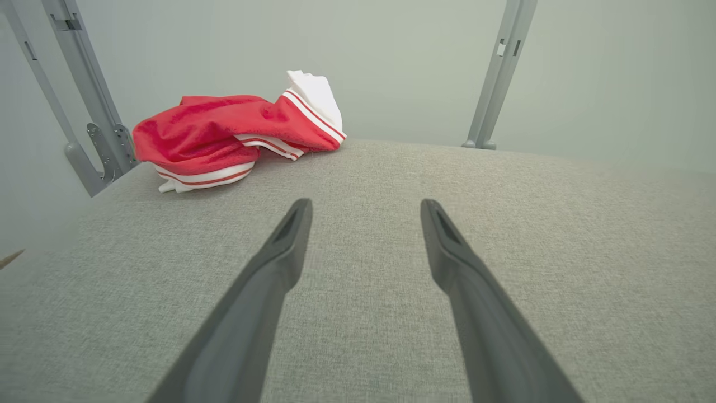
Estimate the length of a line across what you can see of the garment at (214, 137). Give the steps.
Actual size ~ 23.1 cm
Endpoints: (137, 157), (337, 108)
Size in pixels = sqrt((337 - 137)**2 + (157 - 108)**2) = 206 px
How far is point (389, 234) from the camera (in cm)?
23.1
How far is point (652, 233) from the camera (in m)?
0.249
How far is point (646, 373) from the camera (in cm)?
14.8
